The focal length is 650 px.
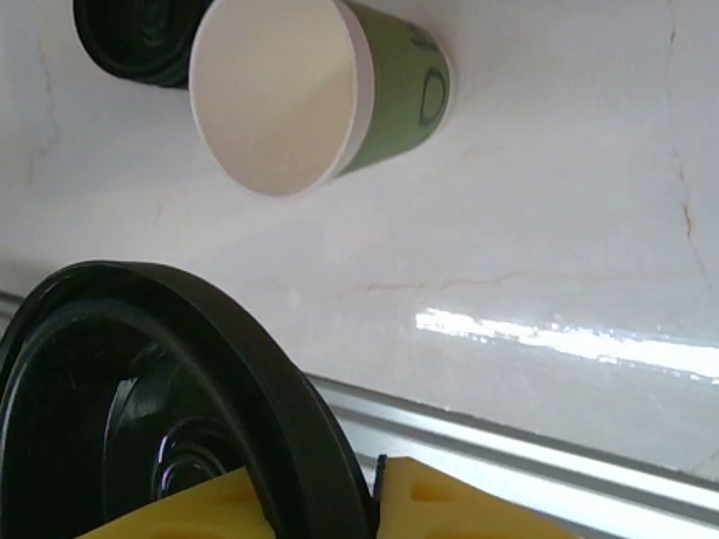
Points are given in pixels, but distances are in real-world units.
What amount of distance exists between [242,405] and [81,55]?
1.599ft

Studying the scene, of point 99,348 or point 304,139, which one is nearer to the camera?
point 99,348

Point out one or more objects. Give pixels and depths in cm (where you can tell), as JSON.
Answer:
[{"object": "desk", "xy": [627, 109], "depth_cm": 28.5}, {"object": "olive-green paper cup", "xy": [346, 93]}]

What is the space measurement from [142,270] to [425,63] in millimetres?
227

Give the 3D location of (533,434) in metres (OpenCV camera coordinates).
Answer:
(0.091, 0.086, 0.346)

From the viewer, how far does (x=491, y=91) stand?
31.6 cm

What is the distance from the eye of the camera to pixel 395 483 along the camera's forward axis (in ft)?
0.270

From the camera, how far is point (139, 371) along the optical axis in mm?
118

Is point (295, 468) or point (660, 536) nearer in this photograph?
point (295, 468)

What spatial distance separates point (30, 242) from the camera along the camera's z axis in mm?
586

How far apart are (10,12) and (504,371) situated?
0.490 m

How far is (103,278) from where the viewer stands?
3.69 inches

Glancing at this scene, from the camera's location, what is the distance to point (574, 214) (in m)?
0.308

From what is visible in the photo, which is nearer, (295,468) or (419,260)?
(295,468)

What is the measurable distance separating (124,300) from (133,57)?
319 mm

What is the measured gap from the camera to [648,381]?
30.7 cm

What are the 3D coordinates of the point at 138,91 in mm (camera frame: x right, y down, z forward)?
(-160, -128, 457)

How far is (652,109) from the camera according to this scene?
0.279 meters
